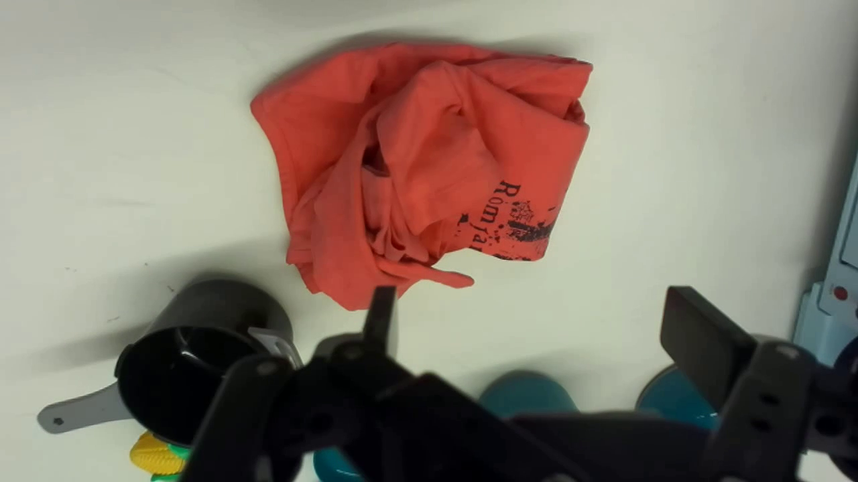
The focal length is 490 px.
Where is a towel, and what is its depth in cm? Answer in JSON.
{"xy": [436, 134], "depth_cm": 32.9}
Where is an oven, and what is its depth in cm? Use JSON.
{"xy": [830, 314], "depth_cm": 47.2}
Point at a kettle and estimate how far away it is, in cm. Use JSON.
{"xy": [674, 397], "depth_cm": 51.2}
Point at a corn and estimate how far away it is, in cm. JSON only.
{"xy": [153, 456], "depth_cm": 41.7}
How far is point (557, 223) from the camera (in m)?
0.44
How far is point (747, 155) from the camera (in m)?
0.44
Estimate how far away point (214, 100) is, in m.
0.35
